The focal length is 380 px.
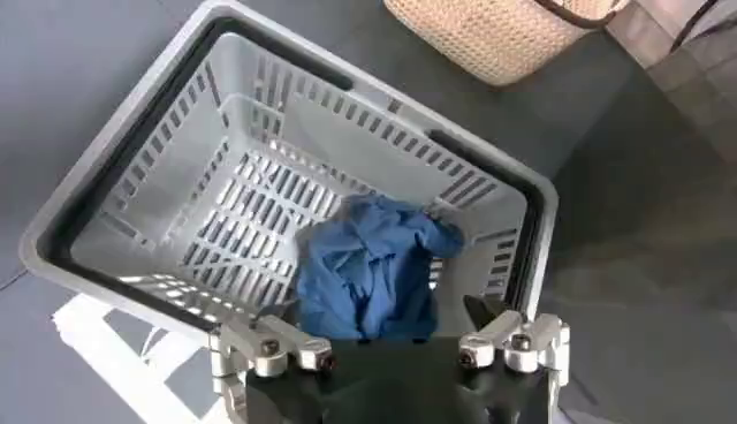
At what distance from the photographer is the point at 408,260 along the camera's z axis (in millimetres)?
547

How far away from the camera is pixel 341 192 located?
0.615m

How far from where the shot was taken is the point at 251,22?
1.393 feet

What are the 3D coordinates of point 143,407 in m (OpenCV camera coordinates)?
(-0.280, 0.244, 0.473)

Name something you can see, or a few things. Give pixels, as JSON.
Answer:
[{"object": "blue cloth", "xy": [366, 271]}]

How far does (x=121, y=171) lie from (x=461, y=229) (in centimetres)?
44.3

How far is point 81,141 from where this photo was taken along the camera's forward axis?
21.82 inches

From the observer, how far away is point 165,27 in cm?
64.1

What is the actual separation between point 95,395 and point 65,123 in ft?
1.255

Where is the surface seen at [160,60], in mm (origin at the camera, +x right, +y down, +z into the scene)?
(-211, -156, 387)

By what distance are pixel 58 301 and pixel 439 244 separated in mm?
515

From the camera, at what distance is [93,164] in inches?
13.57

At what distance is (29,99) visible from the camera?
1.802ft

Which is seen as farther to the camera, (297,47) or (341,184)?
(341,184)

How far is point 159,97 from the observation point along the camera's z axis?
39.1 centimetres

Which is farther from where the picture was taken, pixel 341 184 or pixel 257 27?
pixel 341 184

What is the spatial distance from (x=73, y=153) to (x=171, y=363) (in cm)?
33.4
